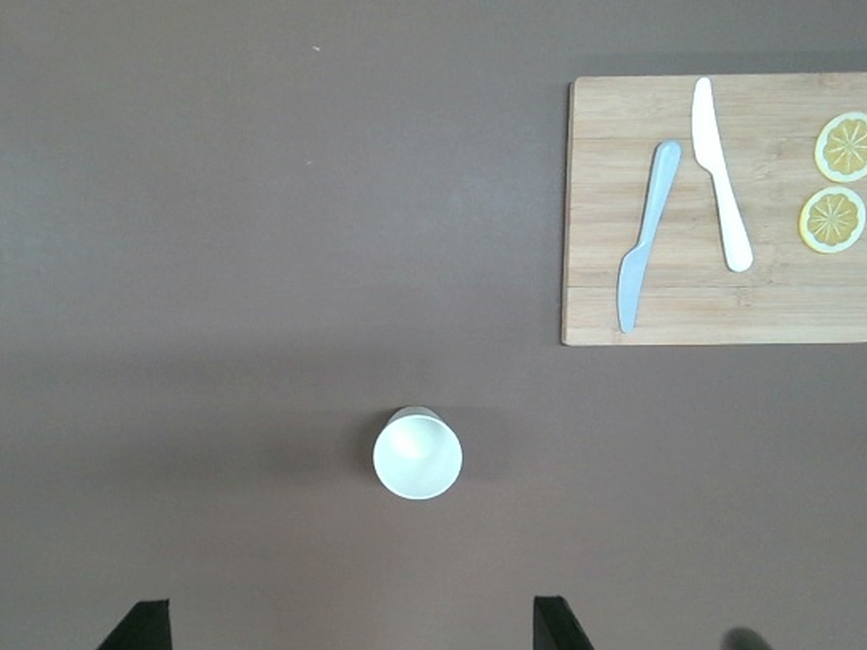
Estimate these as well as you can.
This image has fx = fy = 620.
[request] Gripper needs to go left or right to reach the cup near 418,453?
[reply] Right.
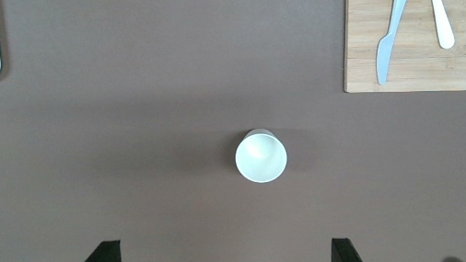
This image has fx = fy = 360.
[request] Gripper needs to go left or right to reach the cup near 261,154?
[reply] Right.
